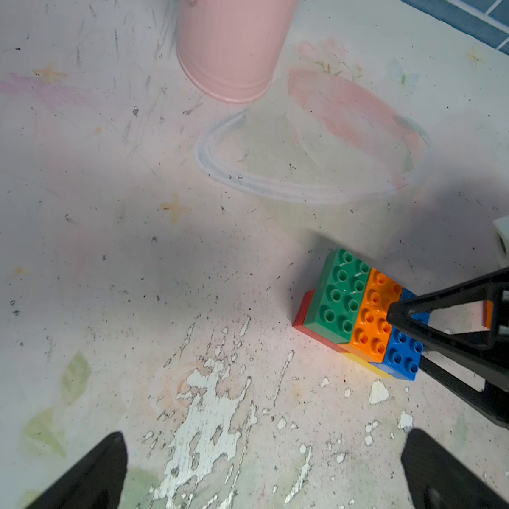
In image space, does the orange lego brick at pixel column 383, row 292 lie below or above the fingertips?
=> Above
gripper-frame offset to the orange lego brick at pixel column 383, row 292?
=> Right by 0.089 metres; down by 0.023 metres; forward by 0.124 metres
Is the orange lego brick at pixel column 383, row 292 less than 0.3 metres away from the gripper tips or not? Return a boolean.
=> True
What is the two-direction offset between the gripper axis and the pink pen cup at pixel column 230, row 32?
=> Left by 0.026 metres; up by 0.141 metres
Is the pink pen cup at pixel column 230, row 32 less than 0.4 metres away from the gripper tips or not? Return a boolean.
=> True
